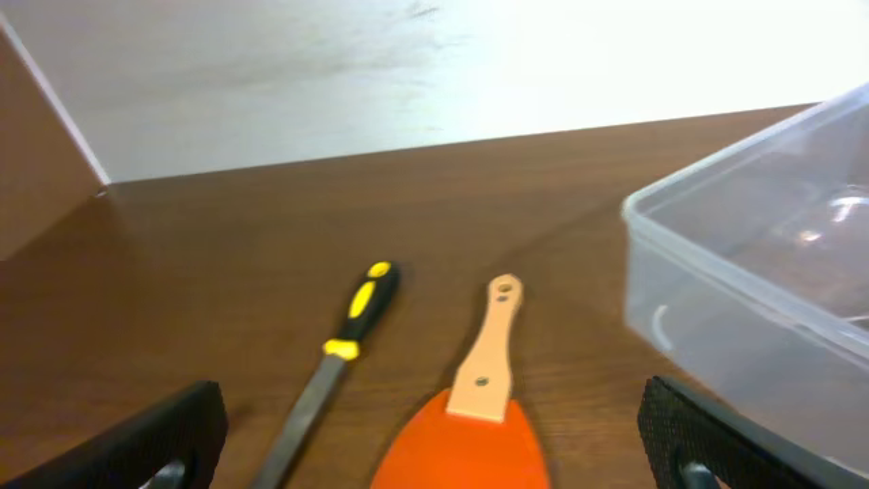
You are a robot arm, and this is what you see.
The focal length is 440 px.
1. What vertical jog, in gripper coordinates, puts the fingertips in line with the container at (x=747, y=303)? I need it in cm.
down: 4 cm
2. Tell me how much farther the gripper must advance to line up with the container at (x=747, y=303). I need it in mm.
104 mm
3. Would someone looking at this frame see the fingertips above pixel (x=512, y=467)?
yes
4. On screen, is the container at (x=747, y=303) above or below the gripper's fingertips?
above
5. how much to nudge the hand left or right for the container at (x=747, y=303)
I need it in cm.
right: 15 cm
